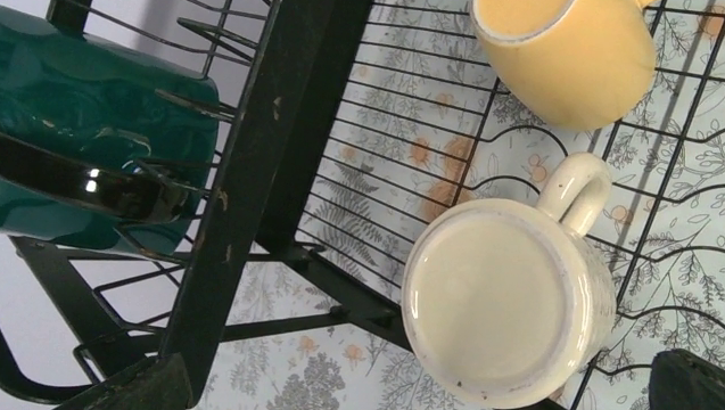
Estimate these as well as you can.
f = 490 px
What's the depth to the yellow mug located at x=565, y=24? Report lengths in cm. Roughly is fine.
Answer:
21
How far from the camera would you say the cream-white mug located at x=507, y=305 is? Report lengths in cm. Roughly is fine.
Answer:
23
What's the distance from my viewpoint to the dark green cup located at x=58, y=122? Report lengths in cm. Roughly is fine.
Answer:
18
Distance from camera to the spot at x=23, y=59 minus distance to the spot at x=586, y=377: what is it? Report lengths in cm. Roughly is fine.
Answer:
-12
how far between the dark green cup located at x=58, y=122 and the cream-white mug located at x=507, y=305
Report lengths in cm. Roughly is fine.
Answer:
20
